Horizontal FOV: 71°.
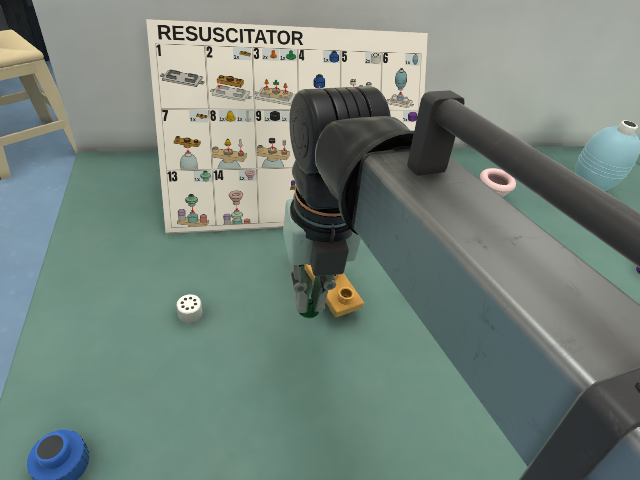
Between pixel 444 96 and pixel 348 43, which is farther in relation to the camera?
pixel 348 43

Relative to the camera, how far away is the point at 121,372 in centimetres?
52.2

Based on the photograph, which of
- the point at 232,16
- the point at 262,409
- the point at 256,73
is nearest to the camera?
the point at 262,409

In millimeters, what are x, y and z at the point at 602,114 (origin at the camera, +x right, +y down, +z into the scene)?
(639, -284, 1012)

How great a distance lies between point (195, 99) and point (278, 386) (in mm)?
418

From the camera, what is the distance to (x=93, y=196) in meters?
0.734

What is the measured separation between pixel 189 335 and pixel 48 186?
1691mm

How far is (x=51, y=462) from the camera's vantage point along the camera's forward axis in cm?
41.0

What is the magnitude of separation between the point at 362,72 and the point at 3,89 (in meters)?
2.527

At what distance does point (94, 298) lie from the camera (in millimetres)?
591

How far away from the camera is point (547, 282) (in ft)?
0.636

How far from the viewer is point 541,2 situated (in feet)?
2.623

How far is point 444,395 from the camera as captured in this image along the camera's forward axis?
0.550 m

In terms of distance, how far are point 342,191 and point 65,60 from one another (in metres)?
0.643

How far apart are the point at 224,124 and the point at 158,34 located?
0.147 meters

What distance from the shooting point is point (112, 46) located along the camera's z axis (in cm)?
70.9

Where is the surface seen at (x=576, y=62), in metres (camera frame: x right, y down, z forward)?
(0.517, -0.358, 0.902)

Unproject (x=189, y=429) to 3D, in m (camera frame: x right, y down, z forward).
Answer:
(-0.141, 0.205, 0.485)

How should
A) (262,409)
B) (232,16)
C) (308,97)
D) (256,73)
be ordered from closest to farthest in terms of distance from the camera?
(308,97) < (262,409) < (256,73) < (232,16)

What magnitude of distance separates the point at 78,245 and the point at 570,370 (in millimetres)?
665

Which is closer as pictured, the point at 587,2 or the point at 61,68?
the point at 61,68

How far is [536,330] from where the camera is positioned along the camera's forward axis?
0.564 feet

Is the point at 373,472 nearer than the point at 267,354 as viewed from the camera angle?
Yes
